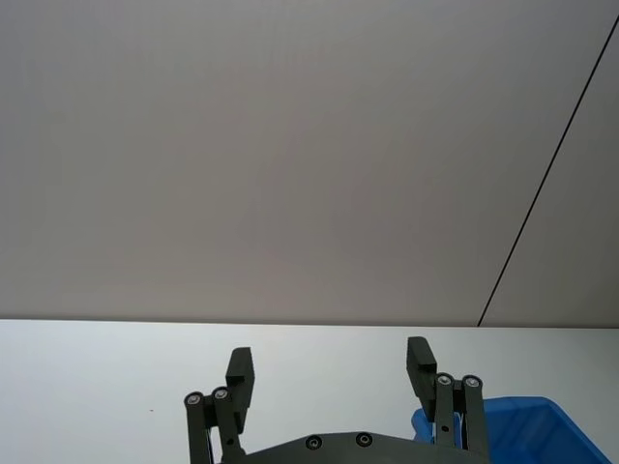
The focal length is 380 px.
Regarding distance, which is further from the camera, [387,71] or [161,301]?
[161,301]

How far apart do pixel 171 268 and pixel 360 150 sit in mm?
278

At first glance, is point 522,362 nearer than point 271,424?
No

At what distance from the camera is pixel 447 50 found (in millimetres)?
441

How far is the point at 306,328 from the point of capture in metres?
0.54

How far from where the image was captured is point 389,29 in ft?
1.37

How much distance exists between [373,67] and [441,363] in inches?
16.00

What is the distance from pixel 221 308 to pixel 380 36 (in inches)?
15.43

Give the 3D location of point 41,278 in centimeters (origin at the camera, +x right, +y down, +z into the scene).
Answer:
(-32.5, 6.3, 45.4)

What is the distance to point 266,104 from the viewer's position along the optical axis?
423mm

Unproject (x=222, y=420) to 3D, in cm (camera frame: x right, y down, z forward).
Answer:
(-3.5, 7.7, 15.1)

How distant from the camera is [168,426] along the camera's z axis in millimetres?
366

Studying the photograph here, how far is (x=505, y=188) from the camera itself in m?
0.54

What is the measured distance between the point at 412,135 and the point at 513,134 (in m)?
0.14

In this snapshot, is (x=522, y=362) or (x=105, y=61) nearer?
(x=105, y=61)

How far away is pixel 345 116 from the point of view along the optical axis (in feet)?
1.47

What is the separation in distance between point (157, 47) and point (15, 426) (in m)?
0.37

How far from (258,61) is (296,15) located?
2.36 inches

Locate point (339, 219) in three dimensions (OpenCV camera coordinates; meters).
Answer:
(0.038, -0.009, 0.503)

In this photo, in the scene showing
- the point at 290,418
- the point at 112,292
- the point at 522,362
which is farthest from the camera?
the point at 522,362

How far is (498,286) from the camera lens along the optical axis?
0.62 metres

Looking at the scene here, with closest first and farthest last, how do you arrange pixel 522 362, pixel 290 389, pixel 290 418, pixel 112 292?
pixel 290 418
pixel 290 389
pixel 112 292
pixel 522 362

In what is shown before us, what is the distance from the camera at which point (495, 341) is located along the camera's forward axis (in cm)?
61.2
